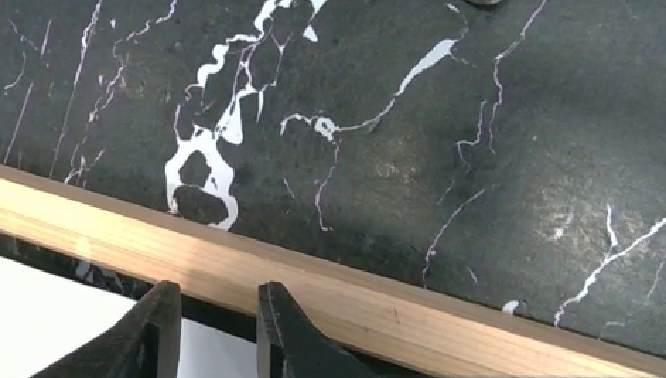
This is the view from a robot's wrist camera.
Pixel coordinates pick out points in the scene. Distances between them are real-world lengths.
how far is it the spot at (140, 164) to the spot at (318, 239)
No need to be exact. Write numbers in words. six centimetres
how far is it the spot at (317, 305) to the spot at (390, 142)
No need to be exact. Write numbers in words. five centimetres
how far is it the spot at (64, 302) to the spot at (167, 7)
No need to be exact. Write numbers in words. nine centimetres
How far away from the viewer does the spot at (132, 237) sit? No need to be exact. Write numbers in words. sixteen centimetres
